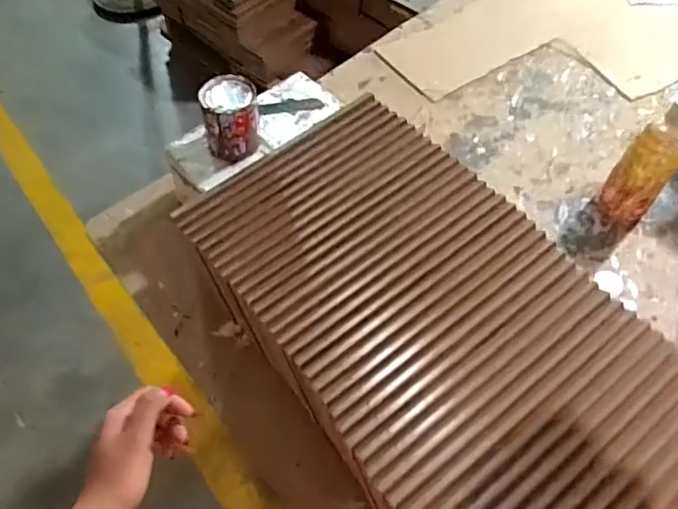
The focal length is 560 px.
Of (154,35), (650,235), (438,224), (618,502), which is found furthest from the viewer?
(154,35)

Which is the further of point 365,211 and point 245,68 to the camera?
point 245,68

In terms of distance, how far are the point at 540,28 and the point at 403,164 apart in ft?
1.596

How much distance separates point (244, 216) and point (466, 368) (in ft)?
0.915

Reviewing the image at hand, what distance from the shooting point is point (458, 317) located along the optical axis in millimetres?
559

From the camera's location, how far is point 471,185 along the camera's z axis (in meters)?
0.643

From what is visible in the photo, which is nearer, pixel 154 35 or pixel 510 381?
pixel 510 381

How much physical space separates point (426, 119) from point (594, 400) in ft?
1.570

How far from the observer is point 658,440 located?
1.591 feet

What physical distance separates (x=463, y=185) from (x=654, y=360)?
0.832 feet

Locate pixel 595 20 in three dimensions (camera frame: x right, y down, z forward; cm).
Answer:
(42.7, -39.1, 96.9)

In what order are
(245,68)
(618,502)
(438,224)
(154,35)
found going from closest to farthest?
(618,502) → (438,224) → (245,68) → (154,35)

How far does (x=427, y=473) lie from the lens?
18.53 inches

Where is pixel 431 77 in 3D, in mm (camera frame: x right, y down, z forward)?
(143, -274, 877)

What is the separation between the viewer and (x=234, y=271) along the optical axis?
0.569m

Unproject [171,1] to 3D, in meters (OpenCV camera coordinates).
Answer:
(-0.707, -1.069, 2.307)

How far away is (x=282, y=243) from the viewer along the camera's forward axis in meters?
0.598

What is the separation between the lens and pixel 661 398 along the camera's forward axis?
0.507 m

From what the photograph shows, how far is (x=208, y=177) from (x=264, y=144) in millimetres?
82

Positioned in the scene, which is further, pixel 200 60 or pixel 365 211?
pixel 200 60

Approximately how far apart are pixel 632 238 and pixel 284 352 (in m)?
0.486

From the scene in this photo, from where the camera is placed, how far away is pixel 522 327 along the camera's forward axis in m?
0.550

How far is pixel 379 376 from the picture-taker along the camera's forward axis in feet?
1.686
